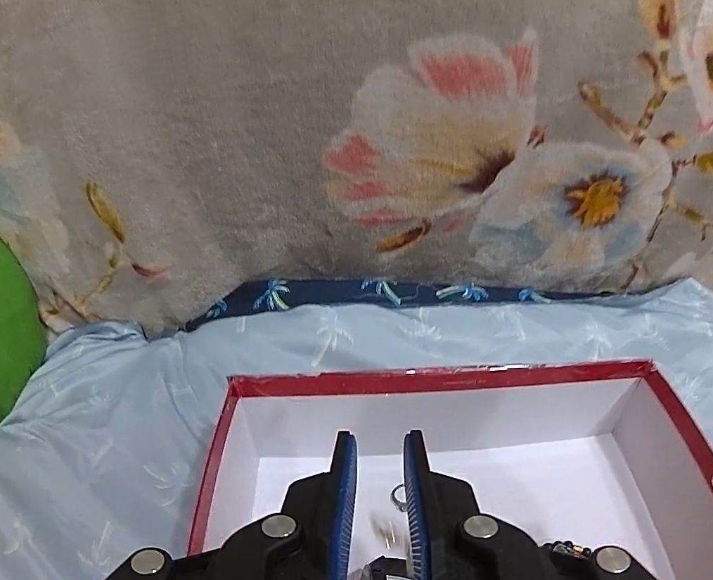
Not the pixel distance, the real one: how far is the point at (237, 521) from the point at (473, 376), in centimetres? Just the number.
19.1

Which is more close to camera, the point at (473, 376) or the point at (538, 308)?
point at (473, 376)

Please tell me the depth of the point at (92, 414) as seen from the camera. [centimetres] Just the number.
34.7

